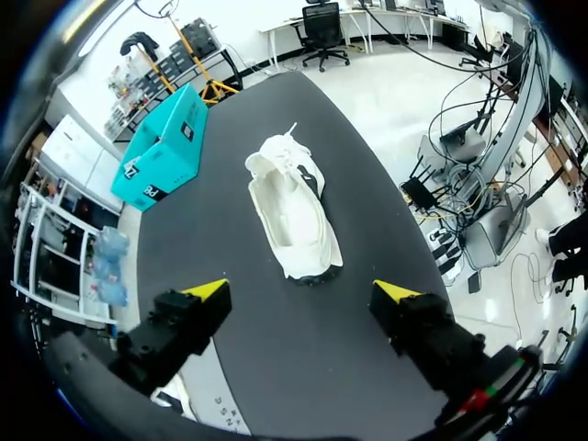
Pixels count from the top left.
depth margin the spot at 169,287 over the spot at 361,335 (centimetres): 12
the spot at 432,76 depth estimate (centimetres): 150
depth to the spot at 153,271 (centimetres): 39
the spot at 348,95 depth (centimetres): 160
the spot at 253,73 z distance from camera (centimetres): 255
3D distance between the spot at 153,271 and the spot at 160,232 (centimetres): 11
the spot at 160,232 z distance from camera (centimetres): 44
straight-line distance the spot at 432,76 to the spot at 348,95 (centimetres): 132
